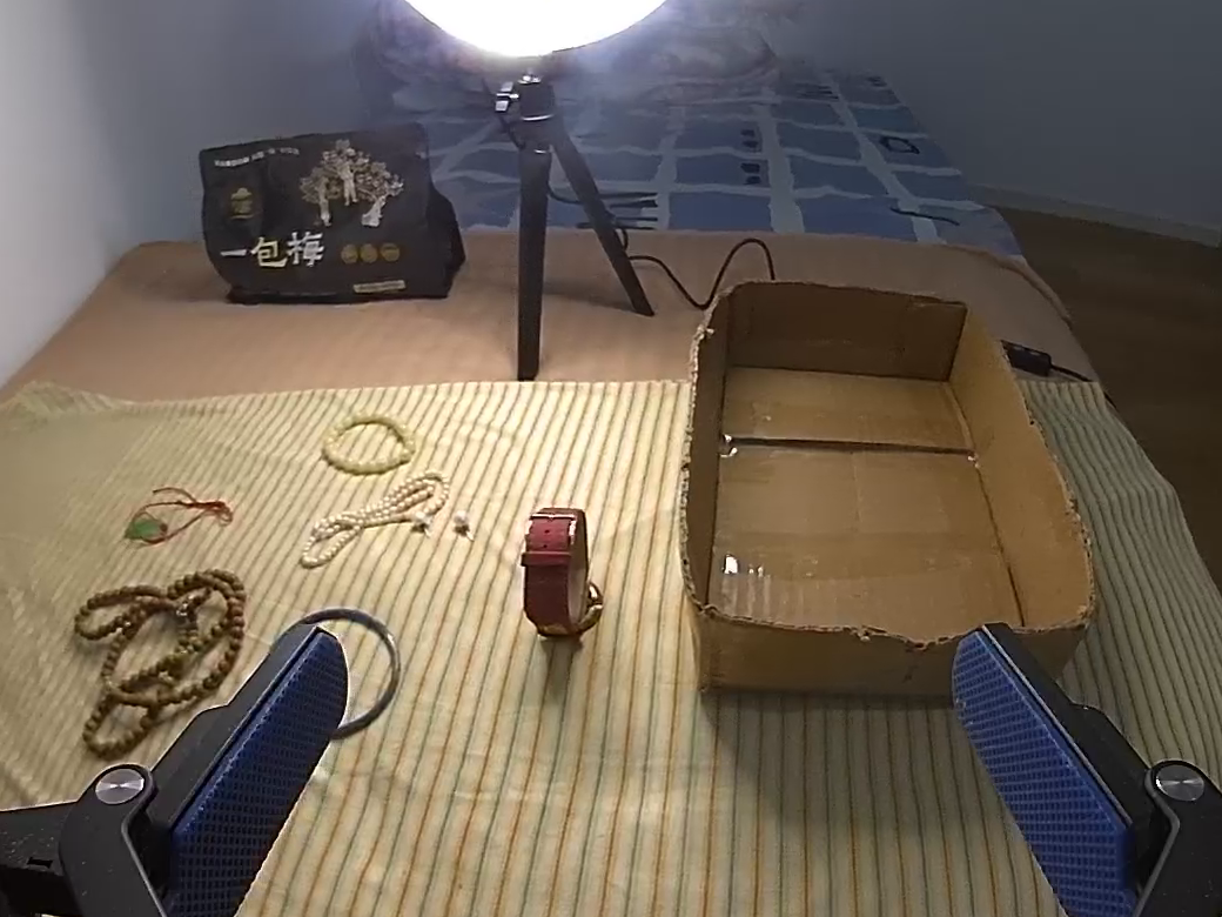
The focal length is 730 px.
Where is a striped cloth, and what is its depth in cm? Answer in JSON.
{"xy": [590, 909], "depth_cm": 21.6}
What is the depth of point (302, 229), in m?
0.547
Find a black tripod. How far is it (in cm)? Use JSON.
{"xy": [531, 112], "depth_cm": 43.9}
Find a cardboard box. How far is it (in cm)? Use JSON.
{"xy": [877, 500], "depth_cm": 37.0}
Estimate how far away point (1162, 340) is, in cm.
115.1
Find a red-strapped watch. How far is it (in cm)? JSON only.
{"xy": [557, 595], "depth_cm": 28.6}
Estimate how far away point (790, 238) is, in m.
0.648
